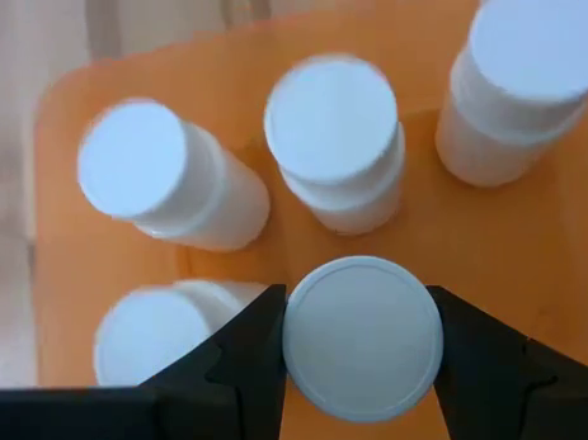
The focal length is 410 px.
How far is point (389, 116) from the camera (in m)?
0.106
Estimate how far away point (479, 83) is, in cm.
10.9
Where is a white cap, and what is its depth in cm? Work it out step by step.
Position in the image: (363, 342)
Edge pixels: (363, 256), (363, 421)
Size in the image = 421 − 256 = 165 px
True size ≈ 3.6 cm
Depth = focal length × true size / size in the image = 410 × 3.6 / 165 = 8.9 cm
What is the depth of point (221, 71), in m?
0.203
